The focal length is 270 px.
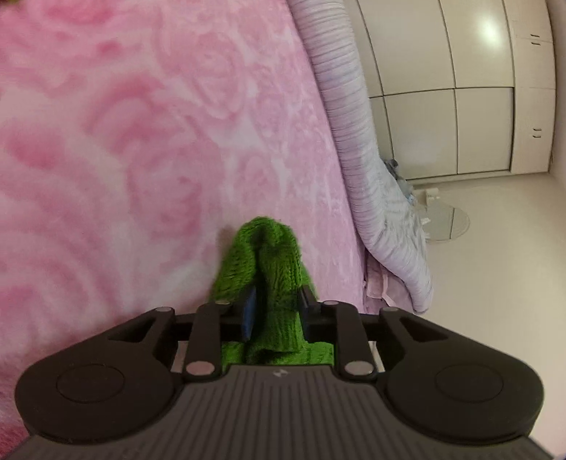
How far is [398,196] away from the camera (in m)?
1.189

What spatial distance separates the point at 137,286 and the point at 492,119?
7.961ft

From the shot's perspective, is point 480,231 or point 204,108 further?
point 480,231

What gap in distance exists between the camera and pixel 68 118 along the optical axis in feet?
0.231

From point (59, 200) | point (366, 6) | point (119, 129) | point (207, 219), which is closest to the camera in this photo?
point (59, 200)

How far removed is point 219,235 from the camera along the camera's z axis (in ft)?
0.552

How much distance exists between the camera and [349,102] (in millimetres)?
573

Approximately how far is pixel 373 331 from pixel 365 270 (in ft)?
3.324

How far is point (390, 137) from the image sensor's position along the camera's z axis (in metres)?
1.942

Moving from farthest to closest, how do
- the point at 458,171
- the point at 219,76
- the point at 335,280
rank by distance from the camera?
the point at 458,171 → the point at 335,280 → the point at 219,76

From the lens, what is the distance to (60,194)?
70mm

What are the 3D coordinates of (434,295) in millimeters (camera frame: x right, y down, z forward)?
(927, 399, 1451)

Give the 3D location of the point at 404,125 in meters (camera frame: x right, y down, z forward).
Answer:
(0.929, -0.795, 1.839)

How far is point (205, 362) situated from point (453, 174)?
98.85 inches

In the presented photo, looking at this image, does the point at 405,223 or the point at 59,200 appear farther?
the point at 405,223

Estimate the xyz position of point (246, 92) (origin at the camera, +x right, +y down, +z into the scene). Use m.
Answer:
(-0.034, -0.129, 0.233)

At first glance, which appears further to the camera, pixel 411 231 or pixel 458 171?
pixel 458 171

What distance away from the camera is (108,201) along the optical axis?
0.091 metres

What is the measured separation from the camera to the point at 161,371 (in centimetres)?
5.6

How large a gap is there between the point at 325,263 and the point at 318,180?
14.7cm

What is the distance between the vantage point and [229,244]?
0.179m

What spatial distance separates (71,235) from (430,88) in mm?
2135
